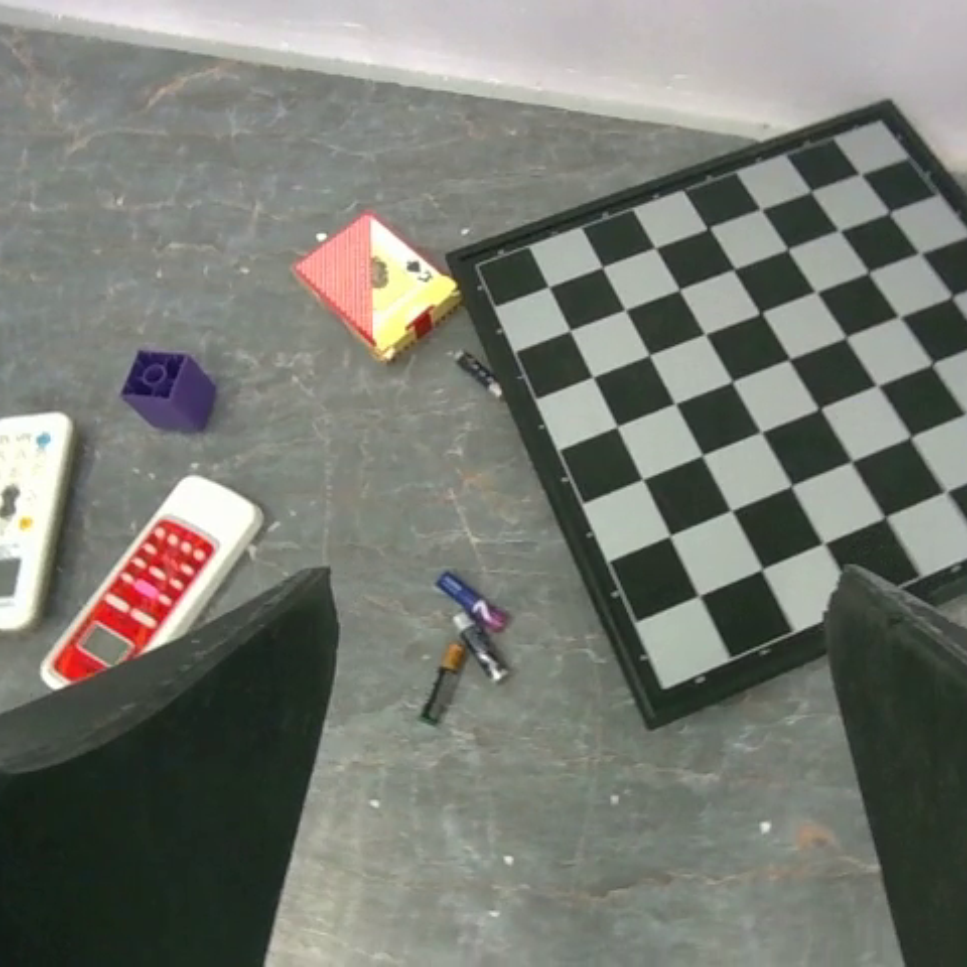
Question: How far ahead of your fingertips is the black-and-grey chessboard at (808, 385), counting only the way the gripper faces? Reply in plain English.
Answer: Still 271 mm.

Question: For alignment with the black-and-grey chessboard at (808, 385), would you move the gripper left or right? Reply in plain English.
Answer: For the black-and-grey chessboard at (808, 385), it's right.

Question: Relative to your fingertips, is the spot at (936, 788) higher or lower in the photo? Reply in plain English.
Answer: The spot at (936, 788) is lower in the photo.

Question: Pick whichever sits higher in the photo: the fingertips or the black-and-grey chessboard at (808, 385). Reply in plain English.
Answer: In the photo, the black-and-grey chessboard at (808, 385) appears higher than the fingertips.

